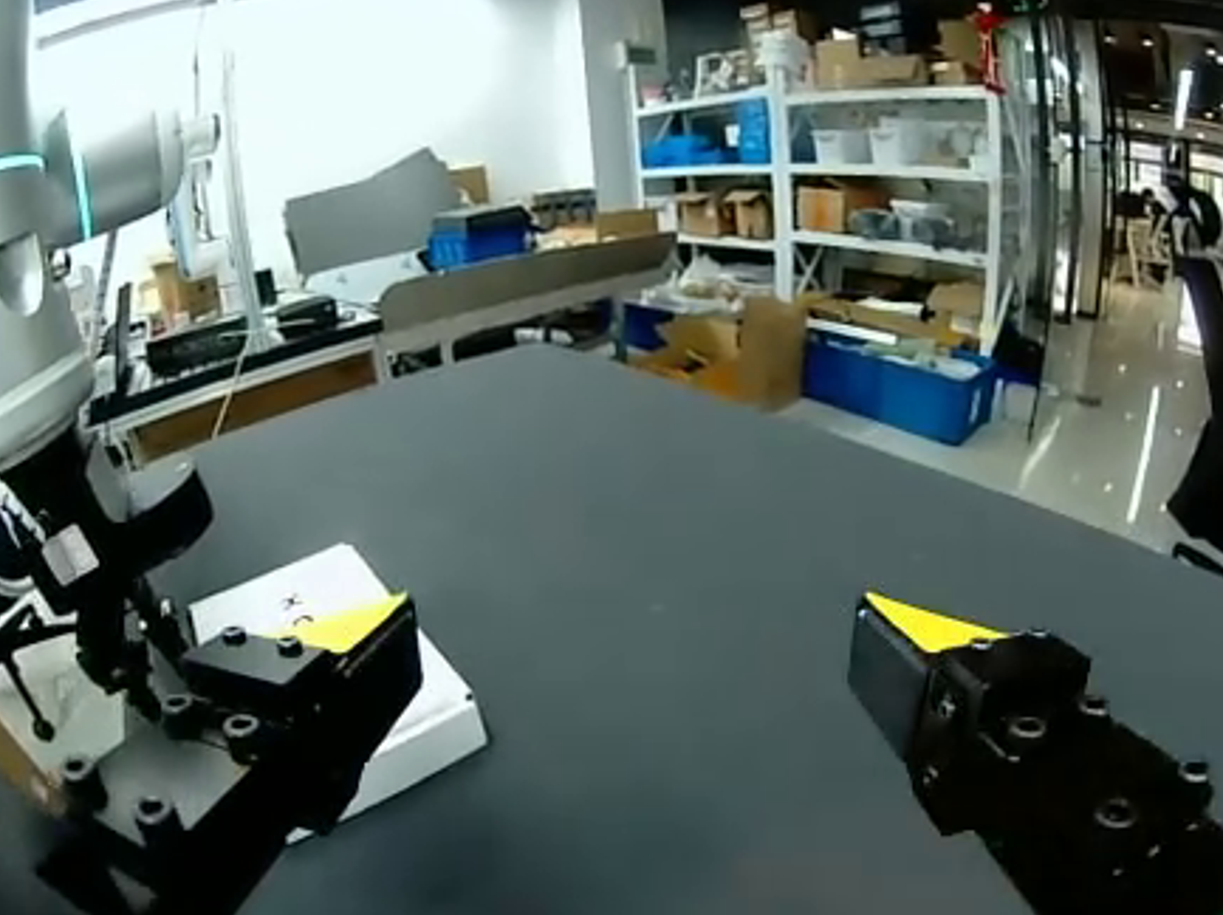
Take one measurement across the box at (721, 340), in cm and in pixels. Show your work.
True span ~ 61.7 cm
Endpoints: (664, 325), (800, 362)
Span in the image = sqrt((800 - 664)**2 + (362 - 325)**2) = 141 px
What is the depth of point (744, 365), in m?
2.388
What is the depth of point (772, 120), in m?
2.865
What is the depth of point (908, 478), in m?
0.507
